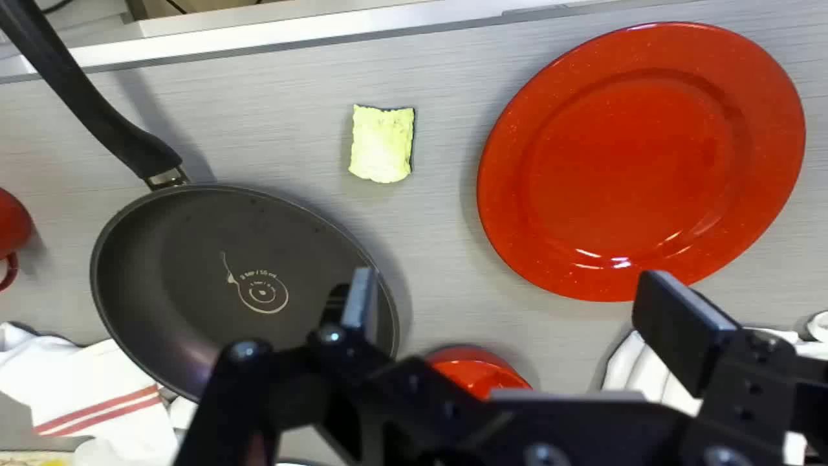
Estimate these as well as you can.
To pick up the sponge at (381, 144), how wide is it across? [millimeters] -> 54 millimeters.
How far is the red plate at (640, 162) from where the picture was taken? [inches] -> 16.4 inches.
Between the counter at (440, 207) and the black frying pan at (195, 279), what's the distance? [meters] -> 0.294 meters.
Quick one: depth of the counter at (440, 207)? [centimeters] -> 46.0 centimeters.
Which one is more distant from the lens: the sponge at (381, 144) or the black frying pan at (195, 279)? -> The black frying pan.
